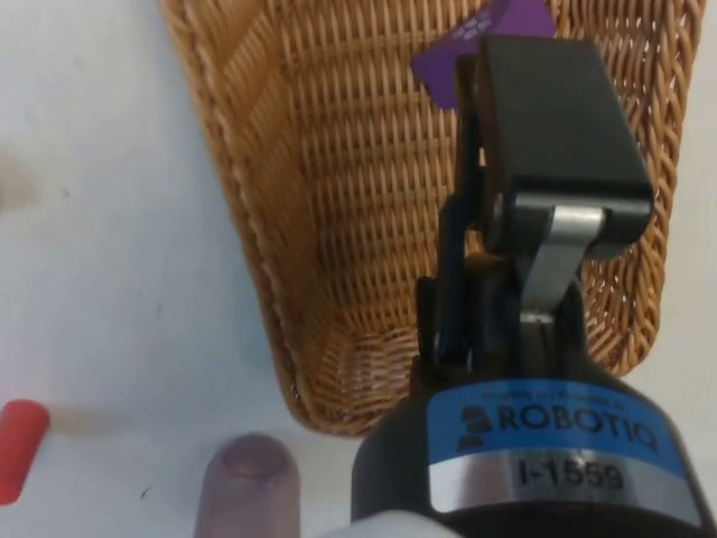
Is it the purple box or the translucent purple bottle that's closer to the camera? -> The purple box is nearer the lens.
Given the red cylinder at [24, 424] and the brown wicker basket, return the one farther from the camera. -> The red cylinder is further away.
